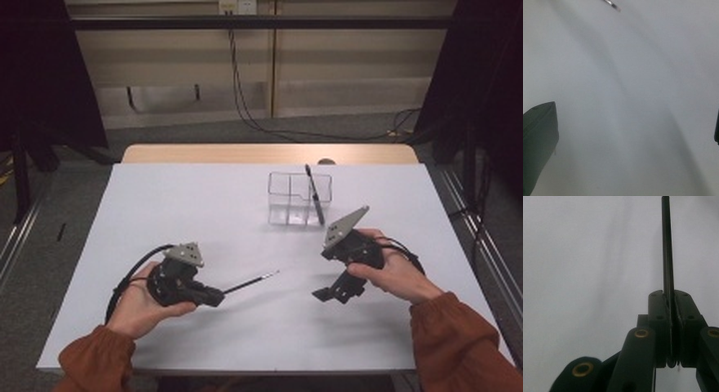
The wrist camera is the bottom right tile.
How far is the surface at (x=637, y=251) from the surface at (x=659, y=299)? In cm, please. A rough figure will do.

Somewhere around 8 centimetres.

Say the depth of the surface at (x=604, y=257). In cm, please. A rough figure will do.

16 centimetres.

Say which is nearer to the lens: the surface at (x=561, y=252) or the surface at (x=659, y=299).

The surface at (x=659, y=299) is nearer the lens.

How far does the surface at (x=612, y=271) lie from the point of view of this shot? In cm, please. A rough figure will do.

It's 16 centimetres away.

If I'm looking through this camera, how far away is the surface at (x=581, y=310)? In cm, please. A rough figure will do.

It's roughly 14 centimetres from the lens.

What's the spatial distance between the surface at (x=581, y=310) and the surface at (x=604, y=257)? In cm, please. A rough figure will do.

Approximately 5 centimetres.

